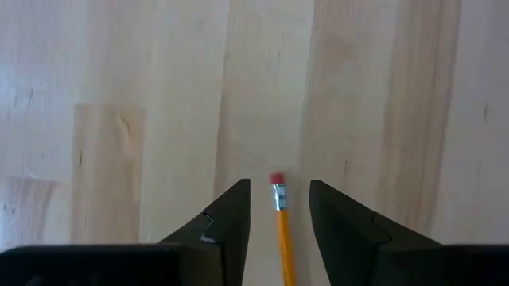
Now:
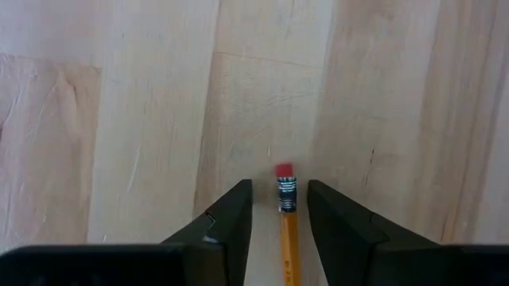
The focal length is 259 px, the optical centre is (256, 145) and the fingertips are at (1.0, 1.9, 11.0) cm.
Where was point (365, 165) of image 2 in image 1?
[340, 172]
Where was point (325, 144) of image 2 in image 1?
[308, 156]
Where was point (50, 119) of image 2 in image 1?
[111, 146]
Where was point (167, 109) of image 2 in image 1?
[191, 136]
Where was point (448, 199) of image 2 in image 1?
[410, 197]
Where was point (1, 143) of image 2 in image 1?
[81, 164]
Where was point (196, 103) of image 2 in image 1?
[212, 131]
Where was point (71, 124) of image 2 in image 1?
[126, 149]
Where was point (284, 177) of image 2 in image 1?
[277, 184]
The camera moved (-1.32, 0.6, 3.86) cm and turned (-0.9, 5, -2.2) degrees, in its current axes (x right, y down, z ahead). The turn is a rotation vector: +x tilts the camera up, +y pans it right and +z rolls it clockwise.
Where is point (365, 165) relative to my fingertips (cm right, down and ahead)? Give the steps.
Same point in image 1: (340, 172)
Lens distortion: small
Corrected for the turn = (340, 172) rotated by (0.9, -5, 2.2) degrees = (315, 170)
Parallax in x = 315 - 365 = -50 px
Pixels from centre = 315 - 256 = 59 px
Depth = (focal length * move right - pixels from centre * move ahead) / parallax = (259 * (-1.32) - 59 * 3.86) / (-50) = (-341.88 - 227.74) / (-50) = -569.62 / (-50) = 11.4 cm
Right of the camera = (x - centre x) * depth / focal length = (365 - 256) * 11.4 / 259 = 4.8 cm
Down from the camera = (y - centre y) * depth / focal length = (165 - 145) * 11.4 / 259 = 0.9 cm
Offset = (right, down, depth) - fingertips = (4.8, 0.9, 11.4) - (1.0, 1.9, 11.0) = (3.8, -1.0, 0.4) cm
Would closing now pinch that exact spot? maybe
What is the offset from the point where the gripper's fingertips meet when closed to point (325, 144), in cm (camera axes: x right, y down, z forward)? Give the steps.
Same point in image 1: (308, 156)
Lens distortion: small
Corrected for the turn = (308, 156) rotated by (0.9, -5, 2.2) degrees = (284, 153)
Parallax in x = 284 - 325 = -41 px
Pixels from centre = 284 - 256 = 28 px
Depth = (focal length * move right - pixels from centre * move ahead) / parallax = (259 * (-1.32) - 28 * 3.86) / (-41) = (-341.88 - 108.08) / (-41) = -449.96 / (-41) = 11.0 cm
Right of the camera = (x - centre x) * depth / focal length = (325 - 256) * 11.0 / 259 = 2.9 cm
Down from the camera = (y - centre y) * depth / focal length = (144 - 145) * 11.0 / 259 = 0.0 cm
Offset = (right, down, depth) - fingertips = (2.9, 0.0, 11.0) - (1.0, 1.9, 11.0) = (1.9, -1.9, 0.0) cm
Would closing now pinch that exact spot? no
